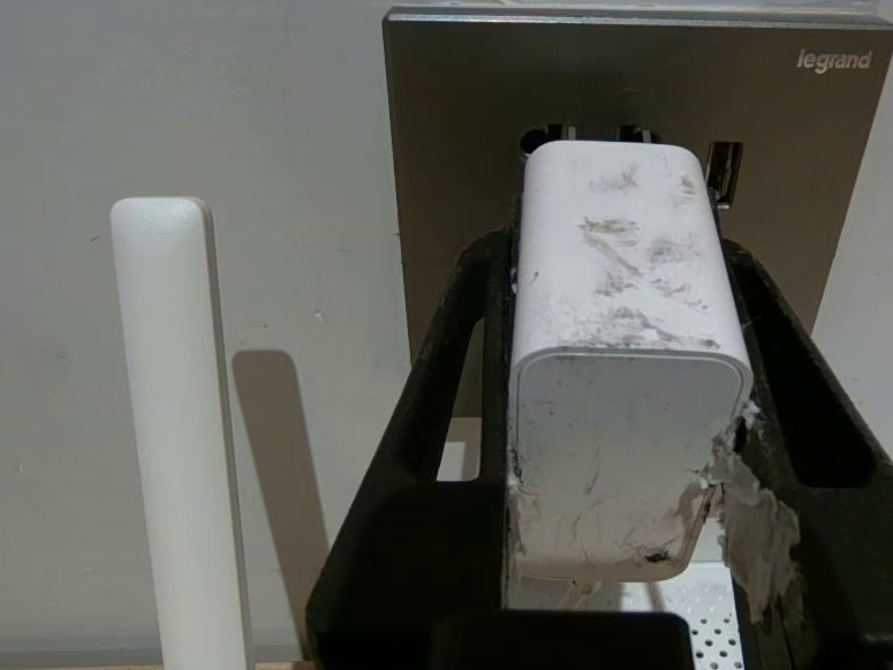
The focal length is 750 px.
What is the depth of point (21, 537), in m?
0.19
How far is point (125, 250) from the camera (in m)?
0.11
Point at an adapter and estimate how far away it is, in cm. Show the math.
Location: (627, 360)
Edge pixels: (511, 356), (750, 366)
Apparent span = √((750 − 511)² + (366 − 356)²) = 239 px
Physical span ≈ 3.0 cm
Distance = focal length × physical span / apparent span = 750 × 3.0 / 239 = 9.4 cm
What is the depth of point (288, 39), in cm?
12.9
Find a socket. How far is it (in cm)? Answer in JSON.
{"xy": [632, 96], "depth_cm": 12.7}
